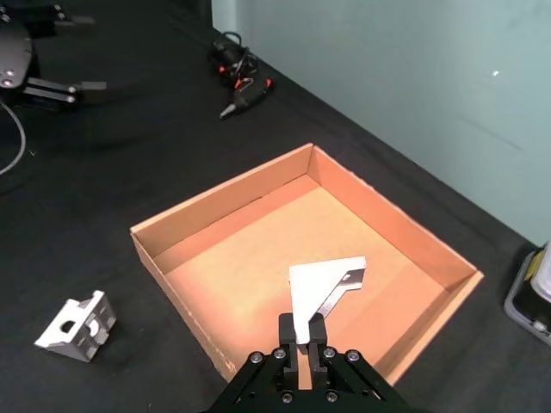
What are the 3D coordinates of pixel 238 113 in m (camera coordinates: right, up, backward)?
(-0.049, 0.126, -0.453)

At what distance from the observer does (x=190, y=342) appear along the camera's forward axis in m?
0.246

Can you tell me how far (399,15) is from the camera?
636 millimetres

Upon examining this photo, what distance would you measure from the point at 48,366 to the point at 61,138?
0.254m

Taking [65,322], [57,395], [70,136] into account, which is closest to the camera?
[57,395]

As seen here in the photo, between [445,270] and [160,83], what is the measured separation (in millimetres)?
432

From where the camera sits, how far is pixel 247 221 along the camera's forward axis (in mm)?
328

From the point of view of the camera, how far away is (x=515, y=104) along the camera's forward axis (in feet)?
1.805

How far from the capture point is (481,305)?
0.989 feet

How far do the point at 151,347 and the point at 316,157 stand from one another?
0.774ft

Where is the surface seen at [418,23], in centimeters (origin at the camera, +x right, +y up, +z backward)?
(26.3, 33.6, -61.4)

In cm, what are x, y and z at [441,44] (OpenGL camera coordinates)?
(29.7, 29.1, -59.9)

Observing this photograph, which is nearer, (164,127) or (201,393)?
(201,393)

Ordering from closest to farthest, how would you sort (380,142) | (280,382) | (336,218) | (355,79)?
(280,382) < (336,218) < (380,142) < (355,79)

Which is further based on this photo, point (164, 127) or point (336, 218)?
point (164, 127)

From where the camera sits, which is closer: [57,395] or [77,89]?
[57,395]

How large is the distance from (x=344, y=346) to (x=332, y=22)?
725mm

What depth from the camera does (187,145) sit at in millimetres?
396

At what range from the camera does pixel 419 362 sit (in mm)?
259

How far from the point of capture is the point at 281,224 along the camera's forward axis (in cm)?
33.1

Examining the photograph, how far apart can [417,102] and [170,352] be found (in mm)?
650

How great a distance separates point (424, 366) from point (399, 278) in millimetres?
76

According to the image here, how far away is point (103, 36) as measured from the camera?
0.554 metres
